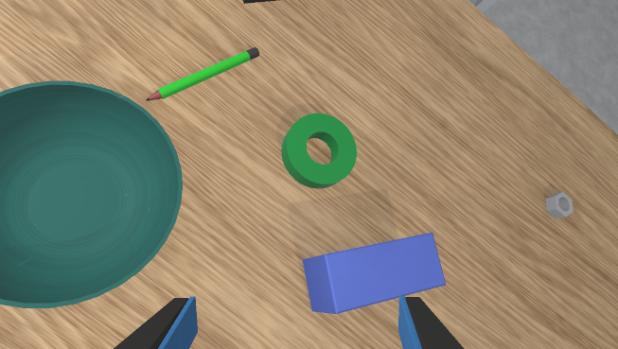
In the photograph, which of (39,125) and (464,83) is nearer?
(39,125)

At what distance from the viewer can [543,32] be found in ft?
6.209

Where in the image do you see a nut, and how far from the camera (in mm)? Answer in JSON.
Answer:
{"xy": [559, 205], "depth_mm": 505}

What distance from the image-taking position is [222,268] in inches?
14.59

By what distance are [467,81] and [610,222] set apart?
0.820 feet

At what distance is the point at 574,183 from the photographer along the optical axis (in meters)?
0.522

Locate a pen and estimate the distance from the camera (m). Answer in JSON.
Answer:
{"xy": [203, 75], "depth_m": 0.398}

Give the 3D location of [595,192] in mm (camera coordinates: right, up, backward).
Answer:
(358, -22, -530)

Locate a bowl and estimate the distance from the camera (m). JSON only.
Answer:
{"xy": [49, 194], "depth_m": 0.341}

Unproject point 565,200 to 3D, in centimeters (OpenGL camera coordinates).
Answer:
(29.9, -3.1, -49.6)

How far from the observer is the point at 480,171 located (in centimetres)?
48.1

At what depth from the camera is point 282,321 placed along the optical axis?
0.375 m

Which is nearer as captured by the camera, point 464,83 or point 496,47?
point 464,83

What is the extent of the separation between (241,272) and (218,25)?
0.238m

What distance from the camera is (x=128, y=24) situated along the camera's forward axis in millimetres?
397

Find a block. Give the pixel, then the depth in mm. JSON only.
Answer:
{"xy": [373, 273], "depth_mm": 346}

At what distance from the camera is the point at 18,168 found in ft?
1.098

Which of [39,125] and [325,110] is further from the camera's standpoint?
[325,110]

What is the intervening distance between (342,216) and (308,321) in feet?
0.324

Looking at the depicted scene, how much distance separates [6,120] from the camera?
1.041ft

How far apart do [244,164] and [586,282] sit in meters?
0.407
